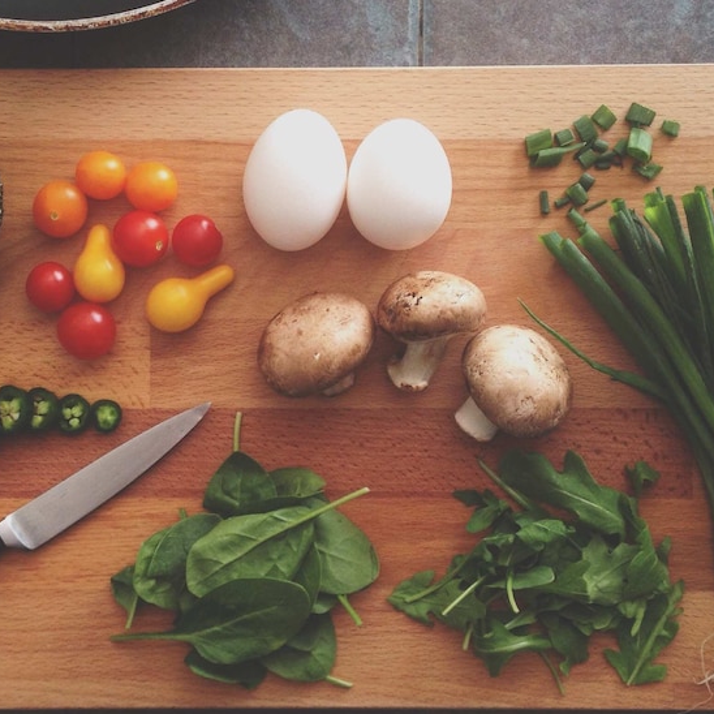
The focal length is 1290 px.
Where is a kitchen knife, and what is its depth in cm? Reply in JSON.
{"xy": [7, 536], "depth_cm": 54.8}
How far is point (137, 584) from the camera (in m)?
0.54
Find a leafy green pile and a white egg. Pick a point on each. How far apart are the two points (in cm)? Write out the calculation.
Leafy green pile: at (555, 573), depth ~ 53.9 cm
White egg: at (295, 180), depth ~ 51.8 cm
Difference in the image plane ~ 19.4 cm
Depth difference = 53.9 - 51.8 = 2.1 cm
Total distance = sqrt(difference in the image plane**2 + depth difference**2) = sqrt(19.4**2 + 2.1**2) = 19.5 cm
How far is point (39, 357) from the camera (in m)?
0.56
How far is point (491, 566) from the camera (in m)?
0.54
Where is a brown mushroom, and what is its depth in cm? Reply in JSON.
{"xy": [428, 321], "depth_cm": 51.7}
